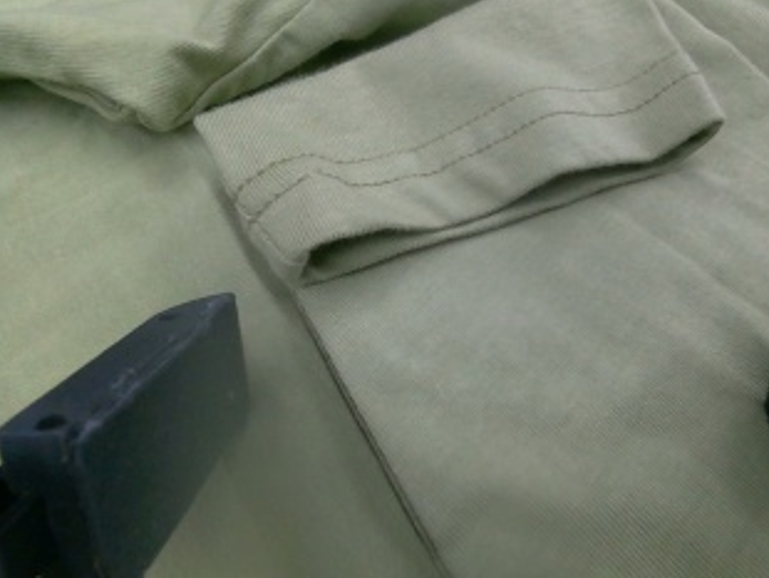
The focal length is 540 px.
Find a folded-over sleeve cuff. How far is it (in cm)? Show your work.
Position in the image: (417, 147)
Edge pixels: (244, 220), (675, 42)
Size in pixels = sqrt((675 - 244)^2 + (220 - 42)^2) = 466 px
True size ≈ 10.0 cm
Distance from the camera = focal length * true size / size in pixels = 540 * 10.0 / 466 = 11.6 cm
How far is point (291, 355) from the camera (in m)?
0.099
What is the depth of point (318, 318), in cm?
10.2
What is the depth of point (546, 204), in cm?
11.4
